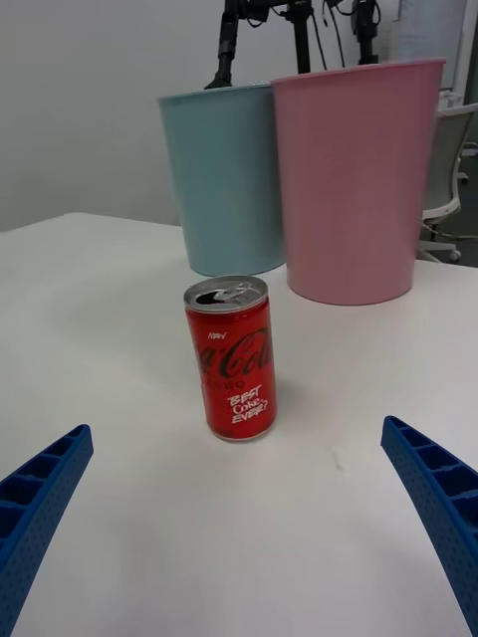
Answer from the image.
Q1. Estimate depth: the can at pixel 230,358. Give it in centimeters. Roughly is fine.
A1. 23cm

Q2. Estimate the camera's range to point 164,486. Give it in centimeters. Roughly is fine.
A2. 24cm

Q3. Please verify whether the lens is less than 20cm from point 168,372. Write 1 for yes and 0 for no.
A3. 0

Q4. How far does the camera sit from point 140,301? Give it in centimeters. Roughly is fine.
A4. 49cm

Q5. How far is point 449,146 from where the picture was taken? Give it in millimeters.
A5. 2096mm

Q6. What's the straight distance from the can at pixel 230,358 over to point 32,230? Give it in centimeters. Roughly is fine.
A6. 83cm

